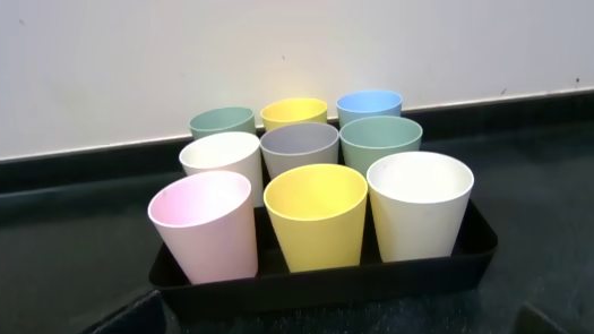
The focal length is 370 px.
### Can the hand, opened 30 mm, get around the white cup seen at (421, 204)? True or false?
false

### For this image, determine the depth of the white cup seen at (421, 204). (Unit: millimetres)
It's 242 mm away.

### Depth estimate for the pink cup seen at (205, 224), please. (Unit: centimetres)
About 24.9 cm.

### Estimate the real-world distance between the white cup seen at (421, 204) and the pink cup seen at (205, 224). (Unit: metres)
Best guess: 0.145 m.

